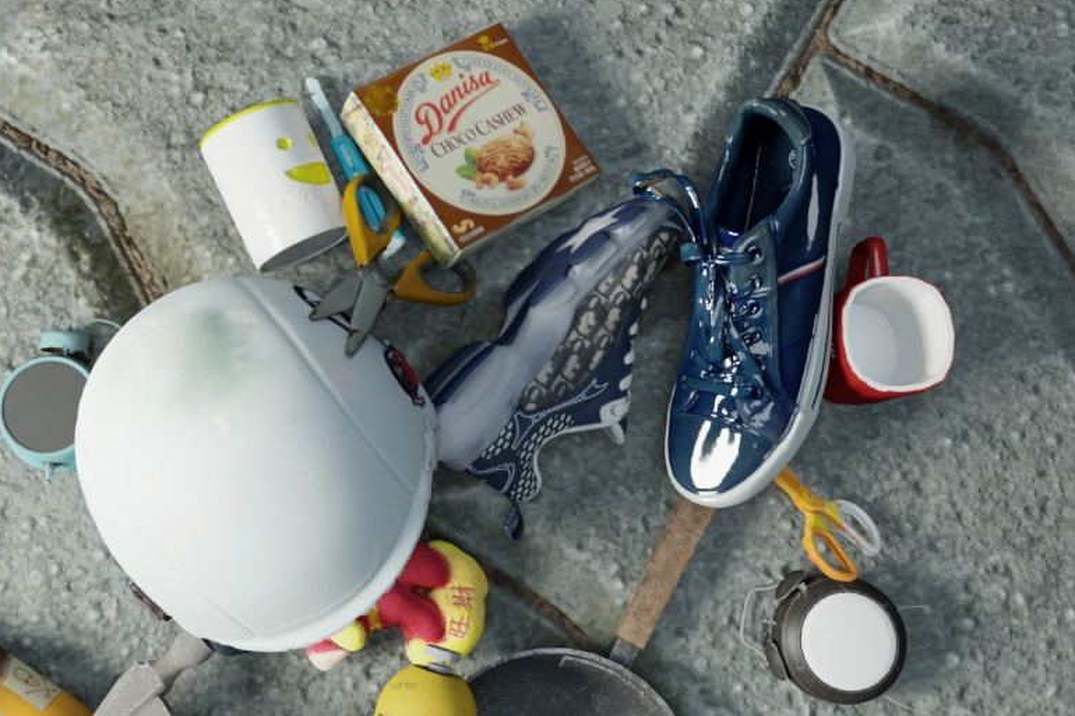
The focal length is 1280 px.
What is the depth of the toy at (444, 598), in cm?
91.8
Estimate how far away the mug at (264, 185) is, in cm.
95.8
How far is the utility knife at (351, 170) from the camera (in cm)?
99.6
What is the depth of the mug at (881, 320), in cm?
93.4
